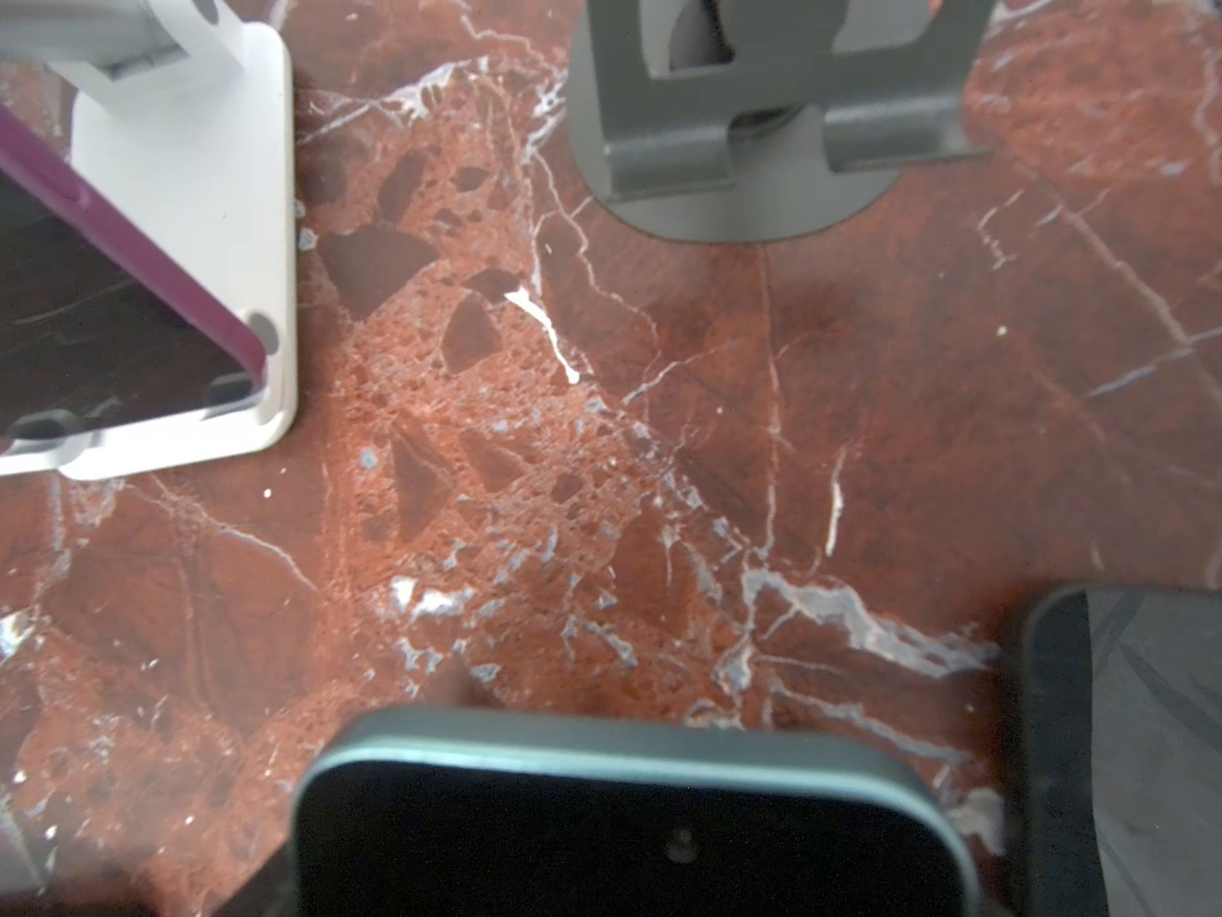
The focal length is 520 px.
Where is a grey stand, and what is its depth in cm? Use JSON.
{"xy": [795, 97], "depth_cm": 8.3}
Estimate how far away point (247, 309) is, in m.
0.115
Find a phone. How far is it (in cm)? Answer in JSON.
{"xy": [51, 332], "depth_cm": 9.1}
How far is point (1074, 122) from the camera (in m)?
0.108
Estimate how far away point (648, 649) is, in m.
0.106
